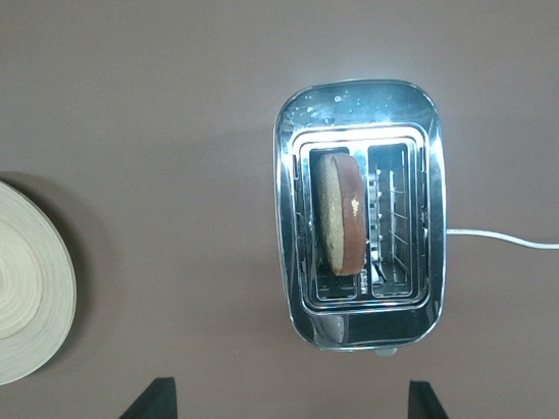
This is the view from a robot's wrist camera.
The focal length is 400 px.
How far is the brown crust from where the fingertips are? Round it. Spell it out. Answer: Eighteen centimetres
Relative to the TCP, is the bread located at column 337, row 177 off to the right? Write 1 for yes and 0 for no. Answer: 1
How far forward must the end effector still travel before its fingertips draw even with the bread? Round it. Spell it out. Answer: Sixteen centimetres
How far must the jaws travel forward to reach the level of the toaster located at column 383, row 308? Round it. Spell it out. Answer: Twenty-one centimetres
